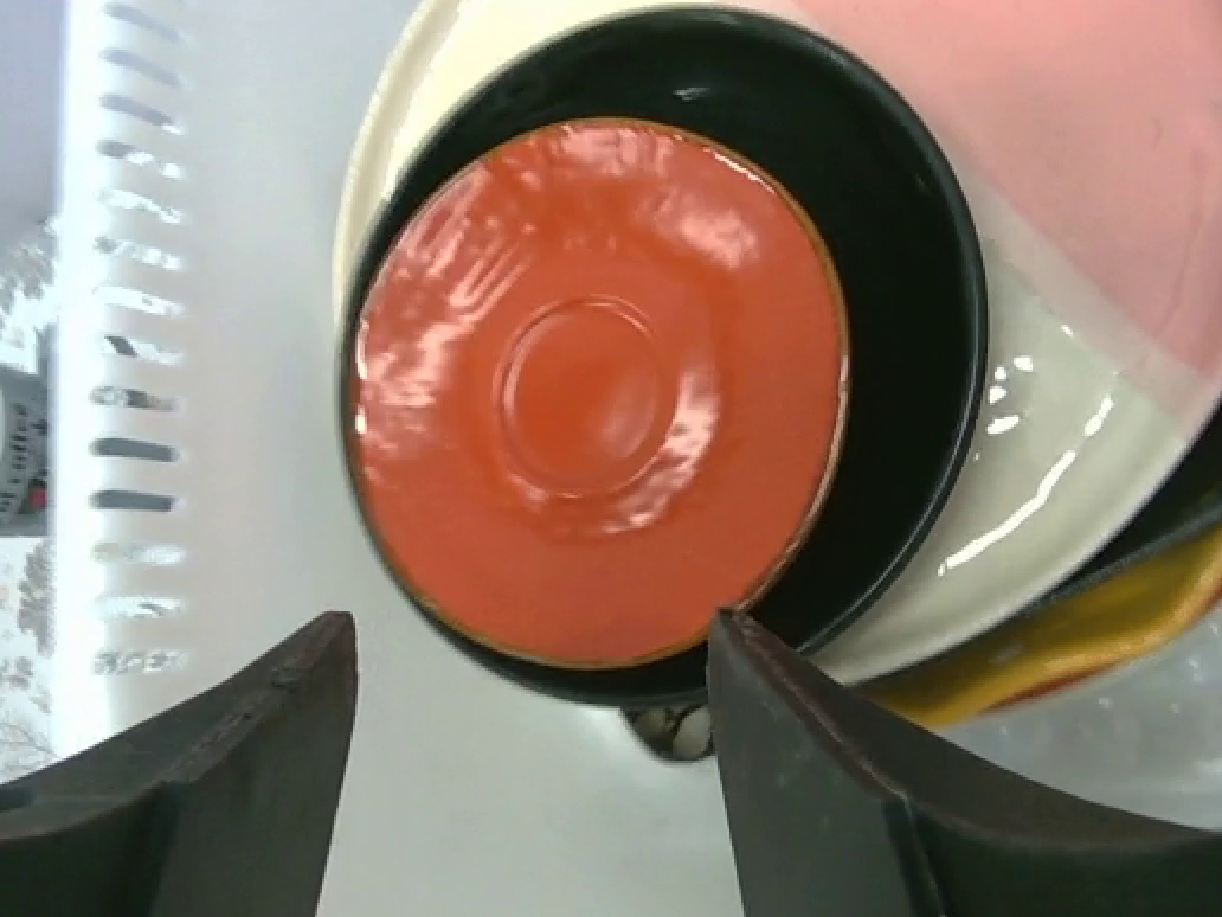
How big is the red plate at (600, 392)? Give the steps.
Real size ≈ 11.5 cm
Edges: (583, 667), (615, 121)
Apparent size = √((615 - 583)² + (667 - 121)²) = 547 px
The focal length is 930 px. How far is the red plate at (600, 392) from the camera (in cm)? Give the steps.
Depth = focal length · real size / apparent size = 930 · 11.5 / 547 = 19.6 cm
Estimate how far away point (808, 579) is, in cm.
18.2
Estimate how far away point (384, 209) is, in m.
0.24
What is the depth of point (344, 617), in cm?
14.5
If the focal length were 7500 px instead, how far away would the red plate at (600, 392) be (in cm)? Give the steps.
Depth = focal length · real size / apparent size = 7500 · 11.5 / 547 = 157.7 cm
